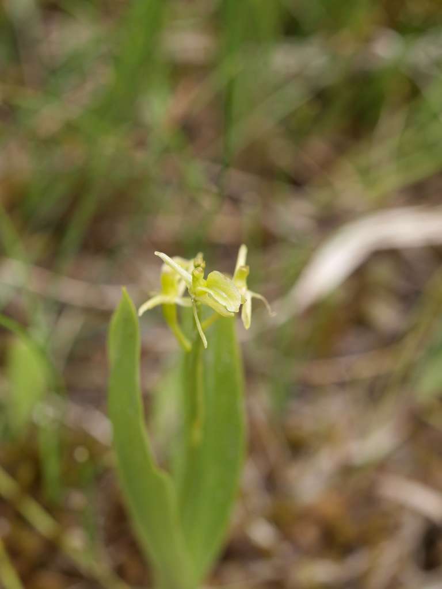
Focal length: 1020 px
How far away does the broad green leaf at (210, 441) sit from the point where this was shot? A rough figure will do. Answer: 16 centimeters
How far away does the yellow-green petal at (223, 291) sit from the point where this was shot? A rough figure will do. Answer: 13 centimeters
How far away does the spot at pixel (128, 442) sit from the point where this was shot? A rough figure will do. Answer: 15 centimeters
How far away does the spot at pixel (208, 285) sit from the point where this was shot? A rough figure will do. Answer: 13 centimeters
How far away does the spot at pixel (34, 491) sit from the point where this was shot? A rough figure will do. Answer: 20 centimeters
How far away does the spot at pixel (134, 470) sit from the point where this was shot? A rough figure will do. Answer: 15 centimeters
